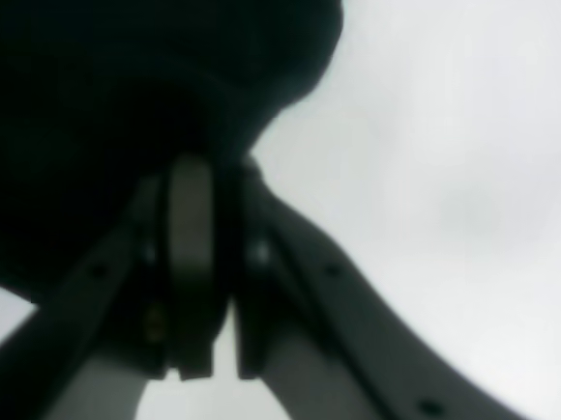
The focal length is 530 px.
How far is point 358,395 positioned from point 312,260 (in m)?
0.03

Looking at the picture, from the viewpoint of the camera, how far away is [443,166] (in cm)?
20.9

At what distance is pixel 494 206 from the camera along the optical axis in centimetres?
20.9

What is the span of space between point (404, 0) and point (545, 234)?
0.10m

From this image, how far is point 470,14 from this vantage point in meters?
0.21

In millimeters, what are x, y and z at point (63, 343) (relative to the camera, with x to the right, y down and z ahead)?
(-28, 17, 64)

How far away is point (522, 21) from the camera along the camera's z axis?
0.710 ft

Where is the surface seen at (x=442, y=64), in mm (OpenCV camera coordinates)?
(61, -56, 212)

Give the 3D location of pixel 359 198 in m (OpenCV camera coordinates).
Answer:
(0.029, -0.004, 0.206)

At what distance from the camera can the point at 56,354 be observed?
0.204 ft

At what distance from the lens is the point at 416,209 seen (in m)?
0.21

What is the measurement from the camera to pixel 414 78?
0.21 metres

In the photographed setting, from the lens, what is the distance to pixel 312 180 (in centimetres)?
20.4

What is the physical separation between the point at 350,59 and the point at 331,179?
0.152 feet

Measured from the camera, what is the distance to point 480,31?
214 mm
